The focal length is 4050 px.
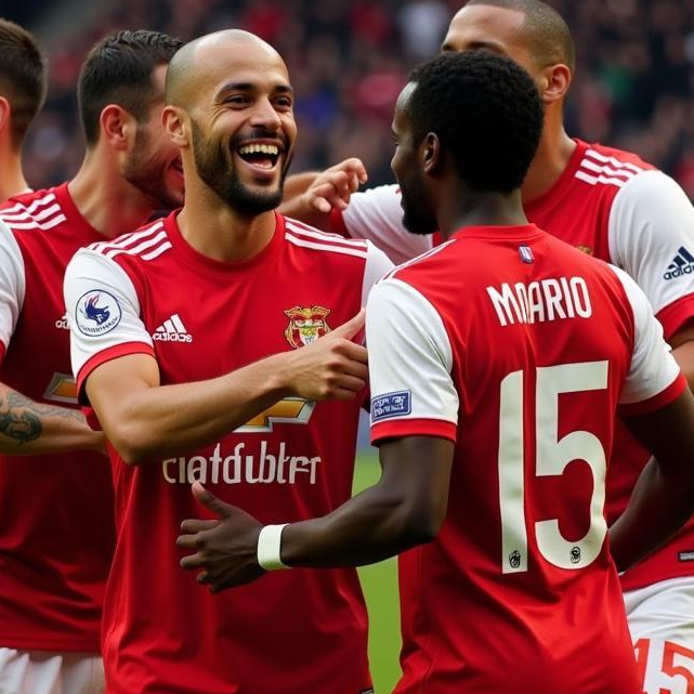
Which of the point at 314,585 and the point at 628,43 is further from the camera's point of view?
the point at 628,43

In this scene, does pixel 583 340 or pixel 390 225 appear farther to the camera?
pixel 390 225

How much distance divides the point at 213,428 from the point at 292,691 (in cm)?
79

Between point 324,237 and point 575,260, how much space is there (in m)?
1.32

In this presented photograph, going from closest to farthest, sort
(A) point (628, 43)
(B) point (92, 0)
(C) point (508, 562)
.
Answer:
(C) point (508, 562) < (A) point (628, 43) < (B) point (92, 0)

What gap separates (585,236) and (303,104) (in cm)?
4732

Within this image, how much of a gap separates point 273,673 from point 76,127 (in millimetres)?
51795

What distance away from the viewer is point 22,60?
11.3 metres

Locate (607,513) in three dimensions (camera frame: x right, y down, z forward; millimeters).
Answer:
(647, 414, 10064)

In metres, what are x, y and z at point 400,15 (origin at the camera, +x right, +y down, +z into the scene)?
(0.79, -4.94, 60.51)

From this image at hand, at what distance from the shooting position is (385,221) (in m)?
11.1

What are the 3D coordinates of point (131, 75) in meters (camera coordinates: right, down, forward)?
(-0.55, -0.69, 10.26)

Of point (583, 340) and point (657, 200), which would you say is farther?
point (657, 200)

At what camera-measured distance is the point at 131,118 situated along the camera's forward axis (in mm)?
10248

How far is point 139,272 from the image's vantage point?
8.94 meters

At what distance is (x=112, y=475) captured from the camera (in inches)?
389

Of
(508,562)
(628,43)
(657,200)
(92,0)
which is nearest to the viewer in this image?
(508,562)

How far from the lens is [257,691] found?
28.6 feet

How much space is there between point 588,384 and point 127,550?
1263mm

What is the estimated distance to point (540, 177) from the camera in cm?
1048

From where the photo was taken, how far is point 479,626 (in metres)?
7.97

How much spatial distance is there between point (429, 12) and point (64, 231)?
1936 inches

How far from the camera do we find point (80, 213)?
10189mm
